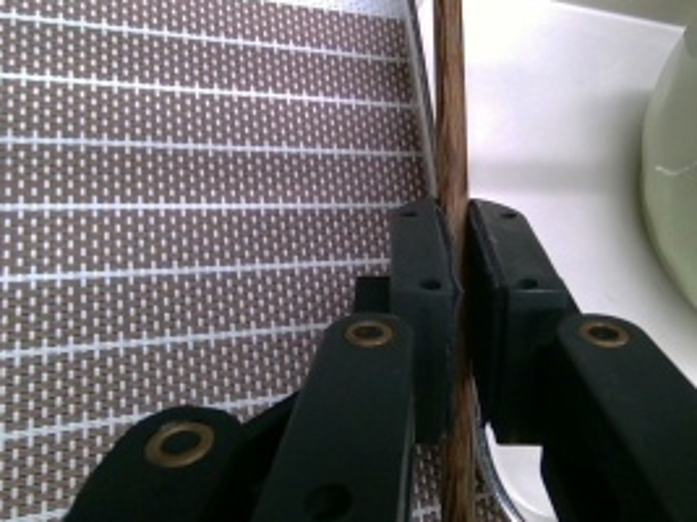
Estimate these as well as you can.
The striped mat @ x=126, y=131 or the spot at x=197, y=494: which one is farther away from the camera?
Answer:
striped mat @ x=126, y=131
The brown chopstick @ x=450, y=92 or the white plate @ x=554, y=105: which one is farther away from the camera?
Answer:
white plate
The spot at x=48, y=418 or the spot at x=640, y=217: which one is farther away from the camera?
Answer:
spot at x=640, y=217
